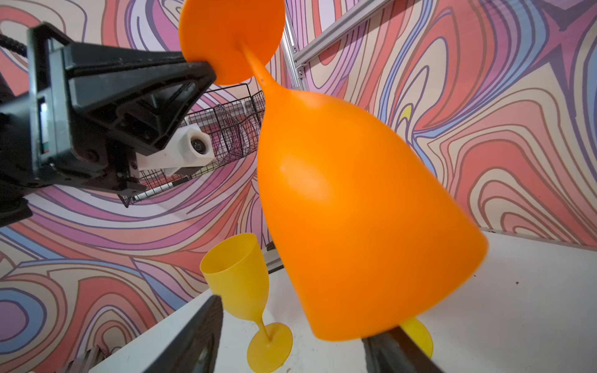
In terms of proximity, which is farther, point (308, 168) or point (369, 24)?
point (369, 24)

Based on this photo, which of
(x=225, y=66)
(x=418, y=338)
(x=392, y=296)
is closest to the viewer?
(x=392, y=296)

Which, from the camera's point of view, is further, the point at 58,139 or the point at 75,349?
the point at 75,349

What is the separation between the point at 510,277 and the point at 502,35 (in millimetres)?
344

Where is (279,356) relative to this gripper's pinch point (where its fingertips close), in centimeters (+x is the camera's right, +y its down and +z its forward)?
(-0.9, 18.3, 21.1)

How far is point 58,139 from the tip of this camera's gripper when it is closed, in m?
0.144

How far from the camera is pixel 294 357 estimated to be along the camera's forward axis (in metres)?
0.299

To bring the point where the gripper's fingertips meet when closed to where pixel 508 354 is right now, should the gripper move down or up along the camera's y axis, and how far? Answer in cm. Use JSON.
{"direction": "down", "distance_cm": 12.0}

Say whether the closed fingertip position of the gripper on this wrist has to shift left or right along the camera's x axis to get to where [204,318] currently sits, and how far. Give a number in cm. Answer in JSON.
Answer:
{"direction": "left", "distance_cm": 2.9}

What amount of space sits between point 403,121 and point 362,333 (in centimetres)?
52.8

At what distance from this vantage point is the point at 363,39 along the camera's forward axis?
0.497m

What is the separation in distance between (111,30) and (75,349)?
654mm

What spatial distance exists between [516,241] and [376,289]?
0.467m

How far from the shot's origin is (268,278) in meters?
0.298

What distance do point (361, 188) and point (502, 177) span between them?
48.4 centimetres

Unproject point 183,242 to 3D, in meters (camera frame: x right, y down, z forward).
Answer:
(-0.271, 0.139, 0.555)

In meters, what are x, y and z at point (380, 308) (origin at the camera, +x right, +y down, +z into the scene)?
(0.028, 0.034, 0.063)

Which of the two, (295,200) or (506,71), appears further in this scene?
(506,71)

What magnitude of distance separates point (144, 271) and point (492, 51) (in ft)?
2.657

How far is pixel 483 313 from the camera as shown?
0.271m

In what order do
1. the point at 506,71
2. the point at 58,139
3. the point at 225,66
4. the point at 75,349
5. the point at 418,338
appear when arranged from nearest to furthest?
the point at 58,139
the point at 225,66
the point at 418,338
the point at 506,71
the point at 75,349

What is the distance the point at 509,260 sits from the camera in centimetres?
32.6

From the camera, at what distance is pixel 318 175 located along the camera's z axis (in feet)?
0.251

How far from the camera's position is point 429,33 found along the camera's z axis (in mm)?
396

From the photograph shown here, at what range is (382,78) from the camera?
1.627 ft

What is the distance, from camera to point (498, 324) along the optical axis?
0.255 m

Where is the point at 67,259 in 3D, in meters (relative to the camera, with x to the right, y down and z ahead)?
(-0.457, 0.143, 0.436)
